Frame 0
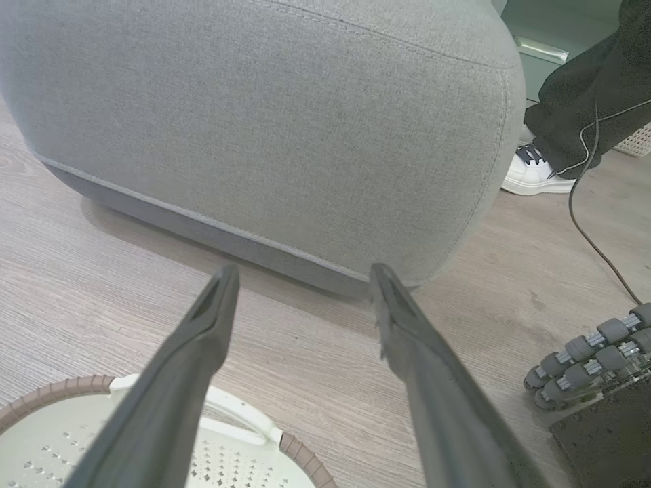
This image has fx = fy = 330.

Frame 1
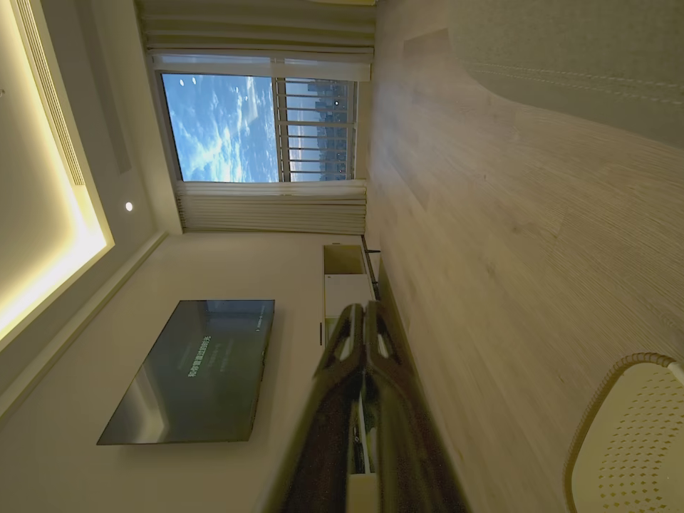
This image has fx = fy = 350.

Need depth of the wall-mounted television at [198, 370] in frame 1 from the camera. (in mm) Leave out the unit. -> 2176
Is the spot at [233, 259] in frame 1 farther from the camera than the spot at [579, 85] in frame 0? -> yes
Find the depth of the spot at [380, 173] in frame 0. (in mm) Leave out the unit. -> 275
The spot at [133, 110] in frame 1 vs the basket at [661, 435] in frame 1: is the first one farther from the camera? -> yes
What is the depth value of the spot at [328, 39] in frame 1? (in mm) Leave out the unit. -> 3378
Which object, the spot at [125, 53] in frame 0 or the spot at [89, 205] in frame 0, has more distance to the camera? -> spot at [89, 205] in frame 0
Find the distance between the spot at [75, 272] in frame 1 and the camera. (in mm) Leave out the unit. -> 2929
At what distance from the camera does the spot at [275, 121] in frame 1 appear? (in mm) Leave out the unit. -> 3893
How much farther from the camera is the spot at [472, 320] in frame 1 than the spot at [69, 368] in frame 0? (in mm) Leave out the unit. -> 820
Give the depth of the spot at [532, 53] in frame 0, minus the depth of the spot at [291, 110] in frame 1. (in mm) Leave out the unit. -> -2534
